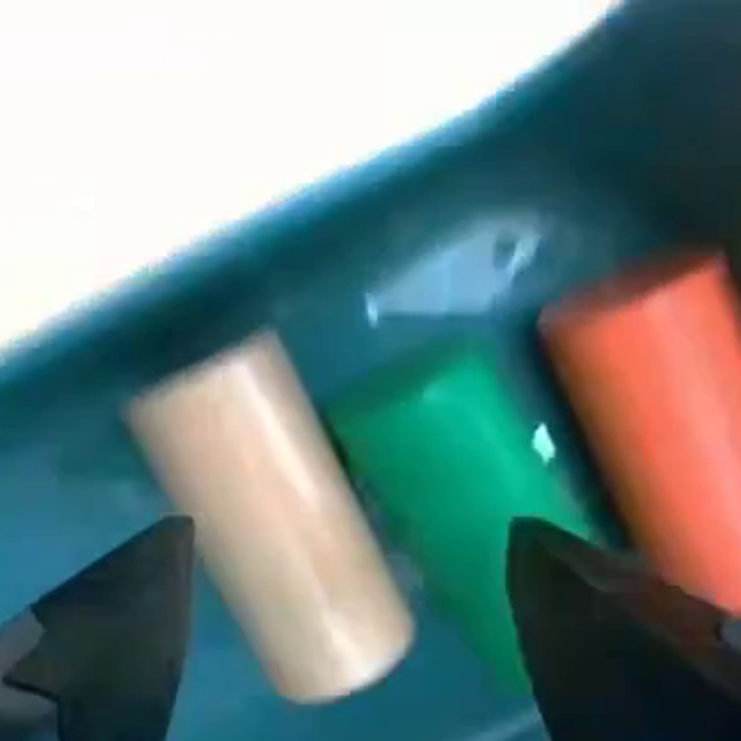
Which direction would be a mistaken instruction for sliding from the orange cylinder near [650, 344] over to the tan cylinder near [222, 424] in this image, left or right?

right

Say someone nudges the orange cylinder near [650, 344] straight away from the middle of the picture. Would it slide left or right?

right

